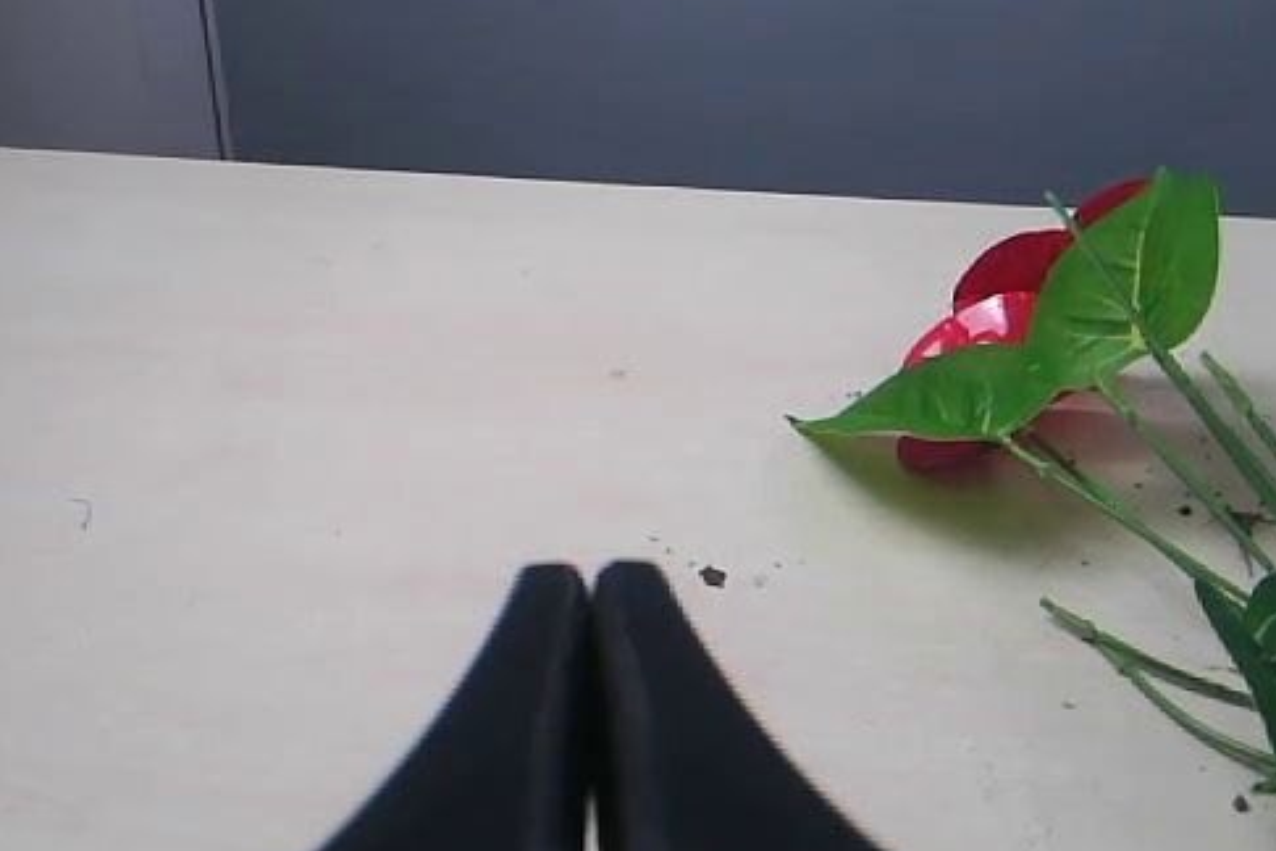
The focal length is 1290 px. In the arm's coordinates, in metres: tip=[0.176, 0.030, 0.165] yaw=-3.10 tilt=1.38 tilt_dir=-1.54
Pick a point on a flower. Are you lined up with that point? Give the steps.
Flower: at (993, 298)
Spot straight below the gripper: below the picture
Offset right in the picture ≈ 0.165 m
Offset up in the picture ≈ 0.332 m
Picture right, in the arm's axes = (cos(yaw), sin(yaw)) = (cos(-3.10), sin(-3.10)) = (-0.999, -0.042)
Picture up, in the arm's axes = (-sin(yaw), cos(yaw)) = (0.042, -0.999)
Move = offset right · picture right + offset up · picture up = 0.165 · (-0.999, -0.042) + 0.332 · (0.042, -0.999) = (-0.151, -0.339) m
Goal = tip + move = (0.176, 0.030) + (-0.151, -0.339) = (0.025, -0.309) m
Distance to move = √((-0.151)² + (-0.339)²) = 0.371 m
Lined up (within 0.02 m)? 0.371 ≥ 0.02, so no
